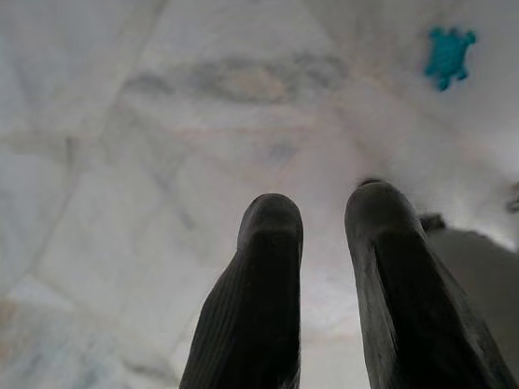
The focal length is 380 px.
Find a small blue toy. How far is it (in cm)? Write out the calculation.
Location: (450, 46)
Edges: (446, 88), (454, 28)
Size in the image = sqrt((454 - 446)**2 + (88 - 28)**2) = 61 px
True size ~ 8.8 cm
Depth = focal length * true size / size in the image = 380 * 8.8 / 61 = 54.8 cm
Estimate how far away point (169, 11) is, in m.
0.619
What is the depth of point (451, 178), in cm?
59.8
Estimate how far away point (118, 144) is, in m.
0.660
